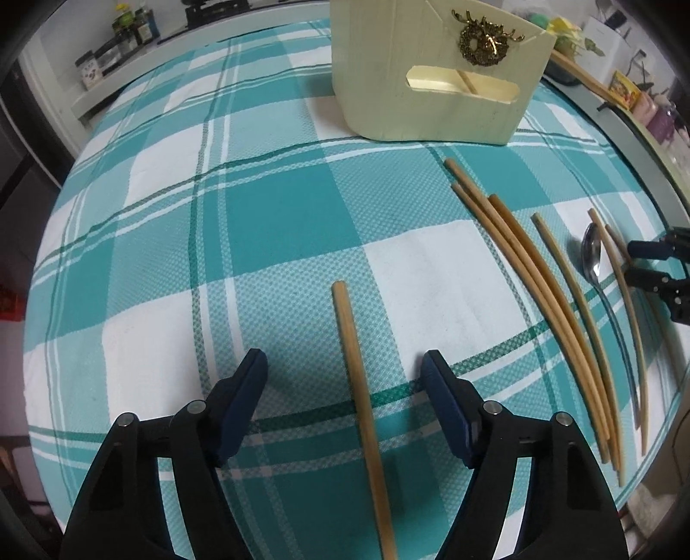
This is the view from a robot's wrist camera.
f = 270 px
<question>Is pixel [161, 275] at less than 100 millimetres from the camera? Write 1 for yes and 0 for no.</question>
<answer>0</answer>
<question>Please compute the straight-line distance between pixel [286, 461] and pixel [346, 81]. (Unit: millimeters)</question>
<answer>About 229 millimetres</answer>
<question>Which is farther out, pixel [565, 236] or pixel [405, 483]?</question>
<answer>Pixel [565, 236]</answer>
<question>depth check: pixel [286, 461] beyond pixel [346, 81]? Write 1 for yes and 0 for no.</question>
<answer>0</answer>
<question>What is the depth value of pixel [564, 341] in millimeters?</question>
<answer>About 114 millimetres</answer>
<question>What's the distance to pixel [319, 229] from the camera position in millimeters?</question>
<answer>About 145 millimetres</answer>
